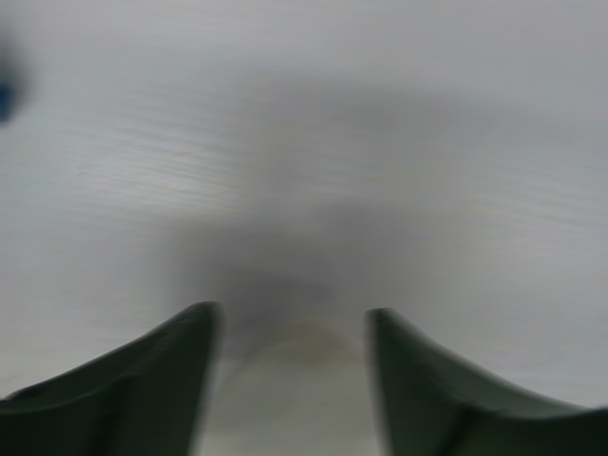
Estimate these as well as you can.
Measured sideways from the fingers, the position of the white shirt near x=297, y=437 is 2mm right.
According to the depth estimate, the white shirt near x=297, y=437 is 178mm from the camera.
